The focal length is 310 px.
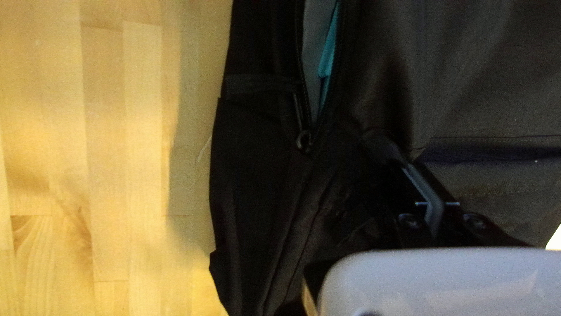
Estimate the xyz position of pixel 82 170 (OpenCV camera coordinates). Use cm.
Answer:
(-16.4, 0.4, 25.4)

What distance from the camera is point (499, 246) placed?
0.325ft

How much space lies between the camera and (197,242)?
29.3 centimetres

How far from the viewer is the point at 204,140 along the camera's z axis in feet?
0.897

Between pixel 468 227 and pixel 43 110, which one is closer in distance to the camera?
pixel 468 227

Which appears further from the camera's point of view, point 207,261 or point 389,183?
point 207,261

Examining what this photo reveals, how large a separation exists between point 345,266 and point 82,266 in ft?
0.923

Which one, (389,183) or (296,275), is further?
(296,275)

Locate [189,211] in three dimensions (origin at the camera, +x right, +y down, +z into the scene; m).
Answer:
(-0.083, 0.043, 0.284)

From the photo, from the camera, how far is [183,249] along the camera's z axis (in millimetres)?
291

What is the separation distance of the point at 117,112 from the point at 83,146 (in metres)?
0.040

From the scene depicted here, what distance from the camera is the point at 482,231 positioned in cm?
10.7

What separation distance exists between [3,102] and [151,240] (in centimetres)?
15.7

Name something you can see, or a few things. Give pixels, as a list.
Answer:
- partly open zipper [319,111]

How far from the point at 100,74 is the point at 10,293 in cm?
20.4

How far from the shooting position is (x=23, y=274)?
261mm

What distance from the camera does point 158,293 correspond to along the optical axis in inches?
11.61

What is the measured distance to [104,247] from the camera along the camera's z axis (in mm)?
272
